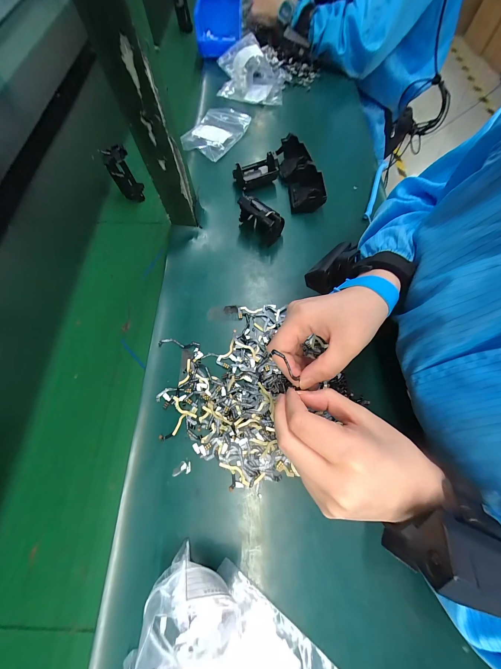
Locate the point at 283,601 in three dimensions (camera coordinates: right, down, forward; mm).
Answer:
(30, 249, 225)

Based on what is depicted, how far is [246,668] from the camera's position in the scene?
0.20 metres

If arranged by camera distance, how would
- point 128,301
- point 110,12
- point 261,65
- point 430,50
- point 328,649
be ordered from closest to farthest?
point 110,12
point 328,649
point 128,301
point 261,65
point 430,50

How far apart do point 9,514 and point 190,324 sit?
0.29m

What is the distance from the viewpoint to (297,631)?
8.52 inches

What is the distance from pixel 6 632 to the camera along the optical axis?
0.23m

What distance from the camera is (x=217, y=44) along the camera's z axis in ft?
1.79

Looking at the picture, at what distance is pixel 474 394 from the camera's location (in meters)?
0.18

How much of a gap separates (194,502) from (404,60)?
1.06 meters

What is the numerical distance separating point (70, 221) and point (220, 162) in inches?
13.17

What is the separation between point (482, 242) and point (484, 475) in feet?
0.56

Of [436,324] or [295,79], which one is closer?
[436,324]

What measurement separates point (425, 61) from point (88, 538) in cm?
123.9

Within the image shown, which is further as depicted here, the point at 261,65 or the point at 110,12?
the point at 261,65

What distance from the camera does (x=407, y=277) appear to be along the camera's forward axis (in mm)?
227

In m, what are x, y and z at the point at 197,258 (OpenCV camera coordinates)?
(-0.080, -0.115, 0.367)

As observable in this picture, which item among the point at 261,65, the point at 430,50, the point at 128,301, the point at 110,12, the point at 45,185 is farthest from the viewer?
the point at 430,50

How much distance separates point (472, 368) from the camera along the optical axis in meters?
0.19

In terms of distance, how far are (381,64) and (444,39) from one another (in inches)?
8.10

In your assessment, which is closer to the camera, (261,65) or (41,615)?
(41,615)

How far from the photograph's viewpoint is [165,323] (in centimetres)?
33.0

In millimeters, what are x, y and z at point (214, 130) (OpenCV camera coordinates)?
(-73, -414, 491)

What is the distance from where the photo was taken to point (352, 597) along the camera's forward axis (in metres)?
0.23
